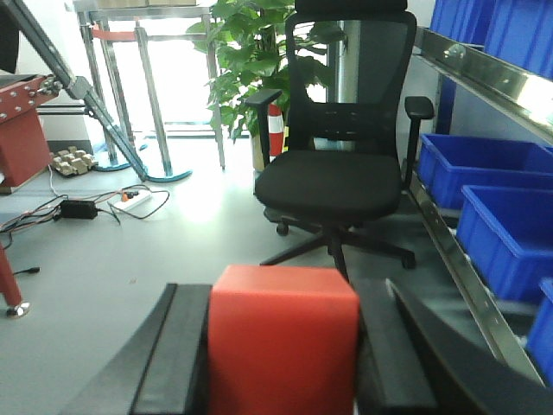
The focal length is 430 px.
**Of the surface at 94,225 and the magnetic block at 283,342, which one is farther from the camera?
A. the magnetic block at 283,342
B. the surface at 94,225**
B.

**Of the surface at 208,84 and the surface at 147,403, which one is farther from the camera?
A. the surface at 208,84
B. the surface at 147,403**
A.

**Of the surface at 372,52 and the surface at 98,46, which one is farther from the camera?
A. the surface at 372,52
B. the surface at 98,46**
B.

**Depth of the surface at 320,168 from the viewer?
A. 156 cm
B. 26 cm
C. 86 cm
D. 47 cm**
A.

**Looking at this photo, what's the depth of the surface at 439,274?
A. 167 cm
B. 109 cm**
A.

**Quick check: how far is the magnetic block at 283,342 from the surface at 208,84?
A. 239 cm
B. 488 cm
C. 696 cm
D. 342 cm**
A.

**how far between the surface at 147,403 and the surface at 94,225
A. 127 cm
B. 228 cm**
B.

